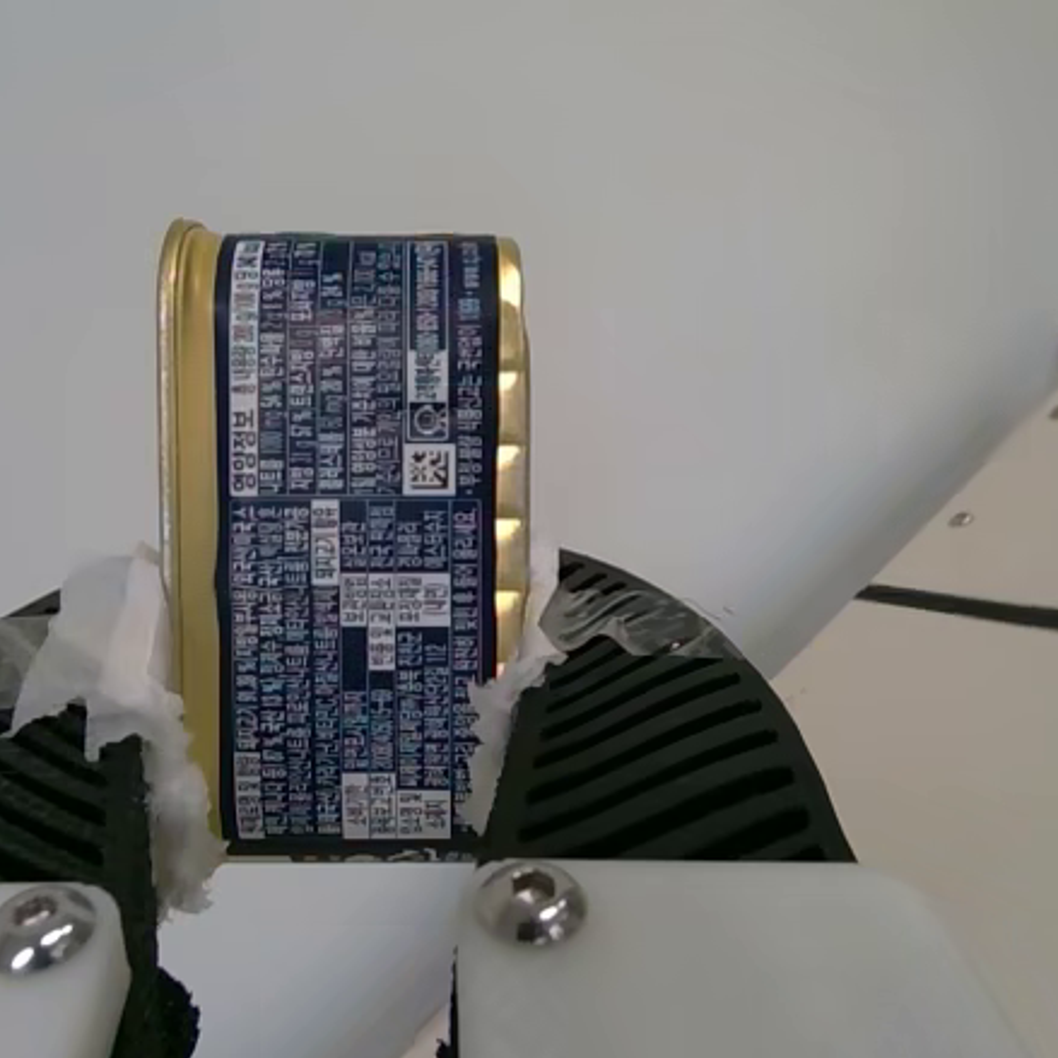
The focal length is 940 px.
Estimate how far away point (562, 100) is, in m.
0.481
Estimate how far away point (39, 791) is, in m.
0.089
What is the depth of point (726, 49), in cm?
52.1
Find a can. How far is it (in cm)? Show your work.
Location: (343, 374)
Opposite edges: (343, 237), (343, 851)
Apparent size = 851 − 237 = 614 px
True size ≈ 7.6 cm
Depth = focal length × true size ÷ apparent size = 940 × 7.6 ÷ 614 = 11.6 cm
